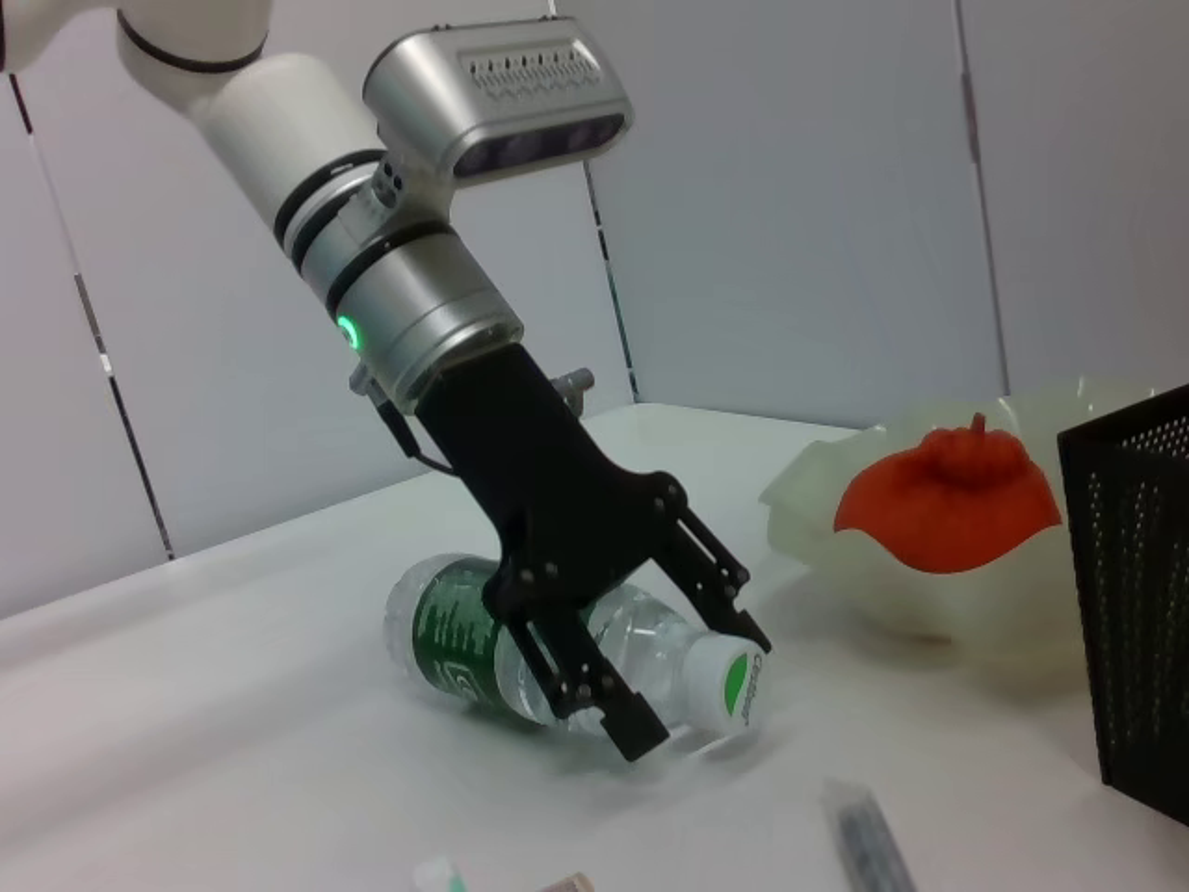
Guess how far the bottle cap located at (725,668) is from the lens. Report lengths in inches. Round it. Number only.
15
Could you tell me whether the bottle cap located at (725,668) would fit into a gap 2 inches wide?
Yes.
